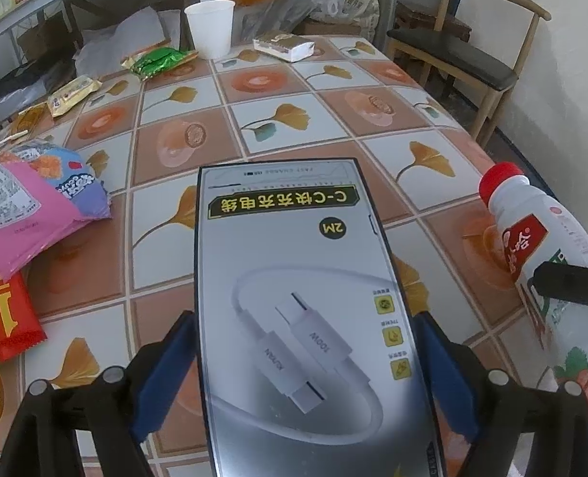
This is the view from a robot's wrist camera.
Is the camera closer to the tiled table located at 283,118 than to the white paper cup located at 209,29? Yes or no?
Yes.

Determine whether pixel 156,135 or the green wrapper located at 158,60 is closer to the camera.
Pixel 156,135.

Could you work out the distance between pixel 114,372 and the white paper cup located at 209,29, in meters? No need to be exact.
~0.42 m.

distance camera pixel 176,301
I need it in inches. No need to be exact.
~6 in.

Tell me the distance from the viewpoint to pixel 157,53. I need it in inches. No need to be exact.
~12 in.

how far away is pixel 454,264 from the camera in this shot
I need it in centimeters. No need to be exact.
~17 cm.

